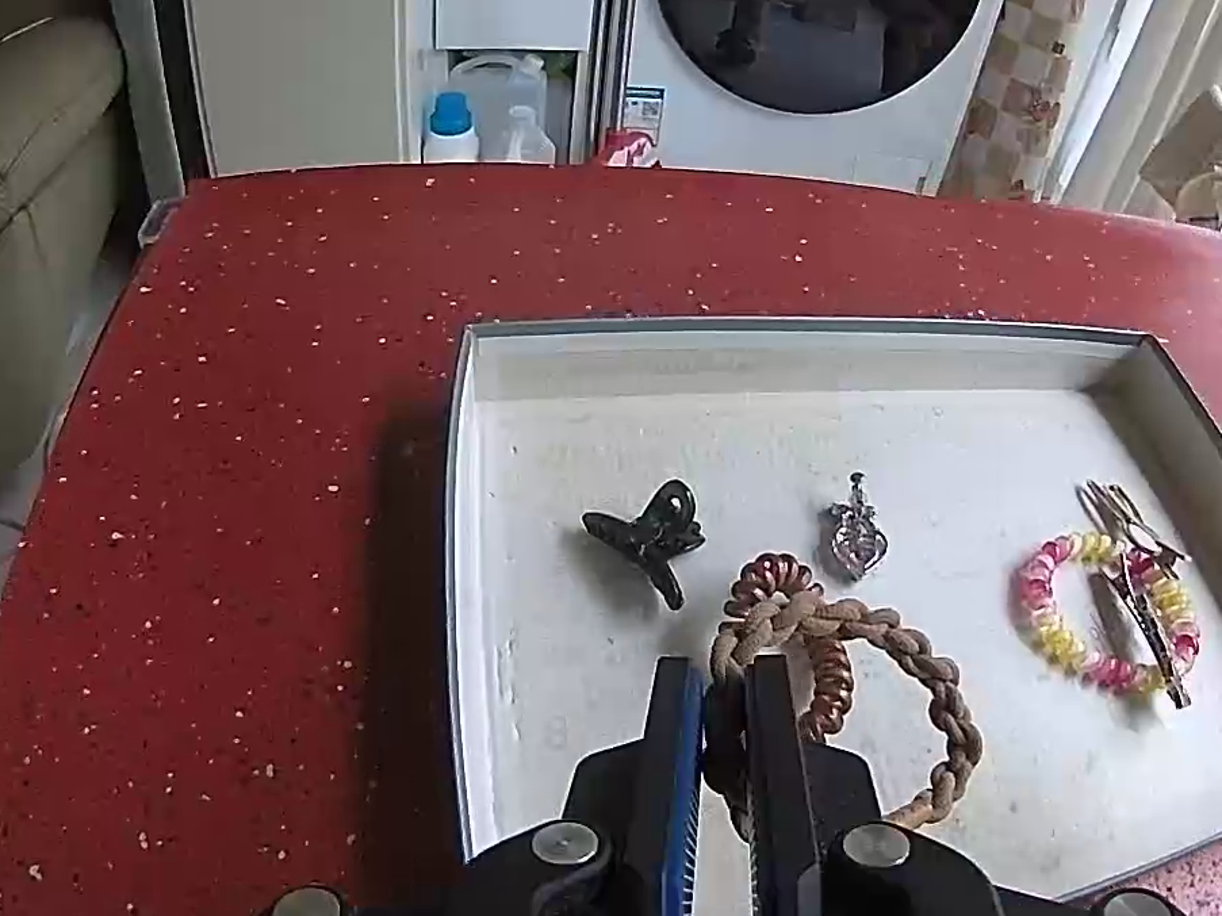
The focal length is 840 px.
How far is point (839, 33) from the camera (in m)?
1.148
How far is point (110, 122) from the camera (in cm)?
76.9
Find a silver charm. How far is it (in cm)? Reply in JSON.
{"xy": [854, 540], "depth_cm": 27.4}
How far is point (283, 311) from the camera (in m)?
0.320
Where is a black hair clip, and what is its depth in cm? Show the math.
Location: (651, 540)
Edge pixels: (632, 561), (692, 497)
Size in the image = sqrt((692 - 632)**2 + (561 - 497)**2) = 88 px
Physical size ~ 2.7 cm
Depth = focal length * physical size / size in the image = 840 * 2.7 / 88 = 25.8 cm
